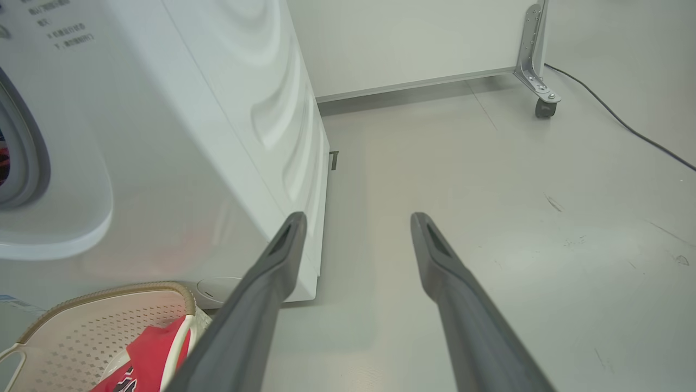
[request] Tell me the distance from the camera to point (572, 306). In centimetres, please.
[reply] around 33.7 cm
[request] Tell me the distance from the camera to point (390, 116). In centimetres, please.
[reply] around 73.7 cm
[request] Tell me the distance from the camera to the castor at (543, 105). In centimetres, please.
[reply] around 58.5 cm
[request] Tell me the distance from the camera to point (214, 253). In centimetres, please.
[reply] around 28.4 cm
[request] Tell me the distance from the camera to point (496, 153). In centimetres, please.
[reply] around 55.9 cm
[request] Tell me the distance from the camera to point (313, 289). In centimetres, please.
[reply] around 38.2 cm
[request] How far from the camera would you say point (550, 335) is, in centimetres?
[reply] around 32.0 cm
